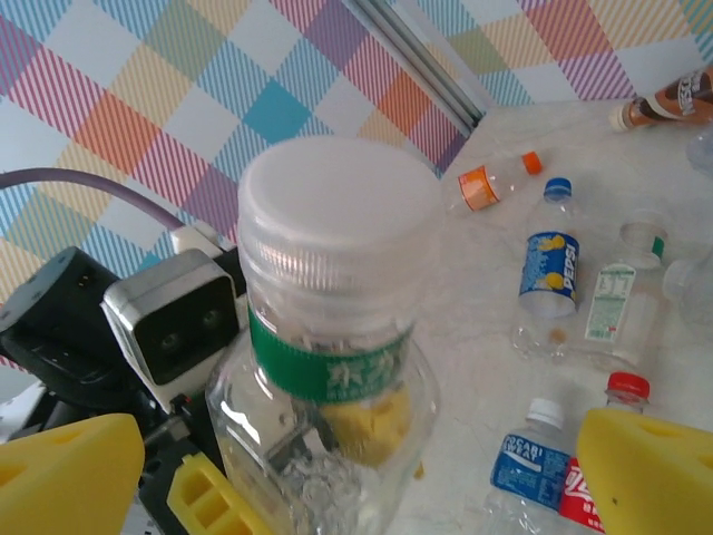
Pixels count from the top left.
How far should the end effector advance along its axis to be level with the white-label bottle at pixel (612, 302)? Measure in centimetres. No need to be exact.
27 centimetres

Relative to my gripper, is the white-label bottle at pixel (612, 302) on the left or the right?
Right

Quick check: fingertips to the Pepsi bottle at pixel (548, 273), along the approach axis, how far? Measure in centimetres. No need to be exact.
34 centimetres

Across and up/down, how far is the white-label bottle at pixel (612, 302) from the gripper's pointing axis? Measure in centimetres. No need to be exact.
23 centimetres to the right; 13 centimetres down

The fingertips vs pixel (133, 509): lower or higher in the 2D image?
Higher

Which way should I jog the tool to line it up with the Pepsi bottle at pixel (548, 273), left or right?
Right

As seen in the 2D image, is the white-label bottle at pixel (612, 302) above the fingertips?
Yes

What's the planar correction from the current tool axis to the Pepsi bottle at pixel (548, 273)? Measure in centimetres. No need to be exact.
20 centimetres to the right; 13 centimetres down

